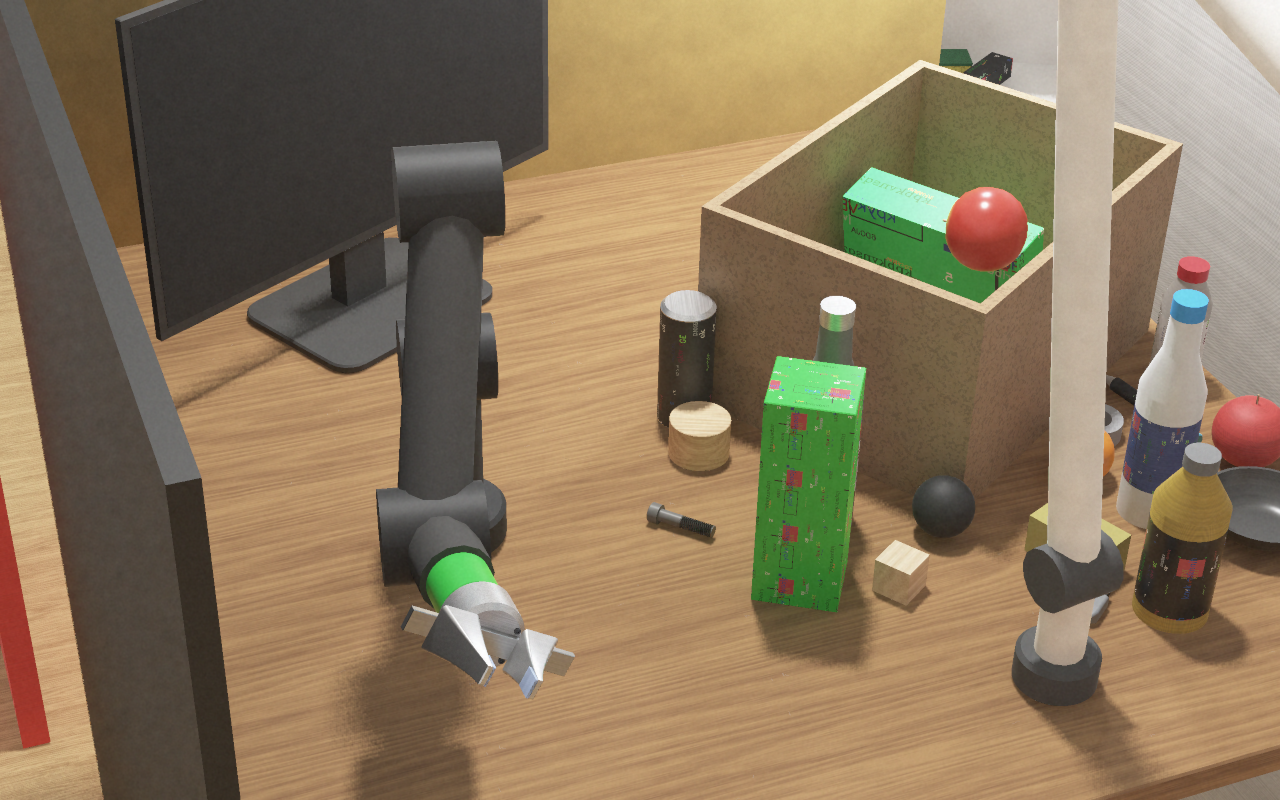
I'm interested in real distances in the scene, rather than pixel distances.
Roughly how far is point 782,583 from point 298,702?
1.388 feet

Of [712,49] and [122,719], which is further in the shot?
[712,49]

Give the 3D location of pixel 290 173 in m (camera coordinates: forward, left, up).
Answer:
(2.052, 0.338, 0.219)

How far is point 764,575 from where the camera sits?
5.999 ft

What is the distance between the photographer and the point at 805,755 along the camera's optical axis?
169.1 centimetres

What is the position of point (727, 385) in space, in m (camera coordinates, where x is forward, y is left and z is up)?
(2.057, -0.085, 0.014)

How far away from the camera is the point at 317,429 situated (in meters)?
2.043

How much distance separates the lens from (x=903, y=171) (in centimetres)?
227.5

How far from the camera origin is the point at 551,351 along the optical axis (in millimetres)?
2163

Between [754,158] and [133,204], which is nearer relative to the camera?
[133,204]

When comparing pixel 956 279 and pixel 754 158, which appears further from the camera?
pixel 754 158

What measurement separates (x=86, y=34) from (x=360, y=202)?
334mm

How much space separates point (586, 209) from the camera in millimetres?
2405

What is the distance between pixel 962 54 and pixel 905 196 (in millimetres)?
1810

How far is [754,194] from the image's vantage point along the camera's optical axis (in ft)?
6.631

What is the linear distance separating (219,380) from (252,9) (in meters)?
0.386

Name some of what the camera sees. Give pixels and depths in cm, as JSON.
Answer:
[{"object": "cylinder", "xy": [699, 436], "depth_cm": 197.7}]

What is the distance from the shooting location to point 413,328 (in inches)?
63.09
